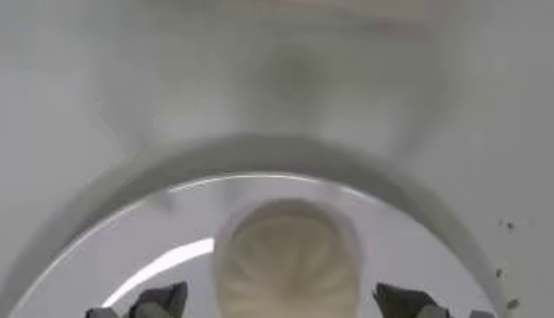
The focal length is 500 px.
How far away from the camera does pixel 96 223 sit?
0.284m

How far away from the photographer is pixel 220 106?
0.300 metres

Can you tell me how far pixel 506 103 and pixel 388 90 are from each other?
0.079m

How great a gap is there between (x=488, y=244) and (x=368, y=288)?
0.086 metres

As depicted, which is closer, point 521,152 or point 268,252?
point 268,252

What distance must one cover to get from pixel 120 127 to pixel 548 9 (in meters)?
0.287

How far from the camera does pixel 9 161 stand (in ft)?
0.920

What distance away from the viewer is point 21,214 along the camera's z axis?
0.914 feet

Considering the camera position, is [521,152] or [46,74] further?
[521,152]

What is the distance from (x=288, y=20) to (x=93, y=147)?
0.141m

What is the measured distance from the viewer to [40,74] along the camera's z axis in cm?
28.7

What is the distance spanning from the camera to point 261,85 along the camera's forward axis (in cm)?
30.5

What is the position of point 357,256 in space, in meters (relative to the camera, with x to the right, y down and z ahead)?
(0.047, 0.057, 0.290)

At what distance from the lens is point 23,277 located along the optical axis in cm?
27.5

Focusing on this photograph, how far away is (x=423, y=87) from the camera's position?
1.047ft

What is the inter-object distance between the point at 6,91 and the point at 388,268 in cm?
24.6

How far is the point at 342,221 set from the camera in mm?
285

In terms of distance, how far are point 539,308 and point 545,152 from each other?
10.0 cm

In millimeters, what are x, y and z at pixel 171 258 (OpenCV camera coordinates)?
(-59, 55, 272)

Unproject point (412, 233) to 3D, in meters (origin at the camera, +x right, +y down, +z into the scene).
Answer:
(0.078, 0.043, 0.287)
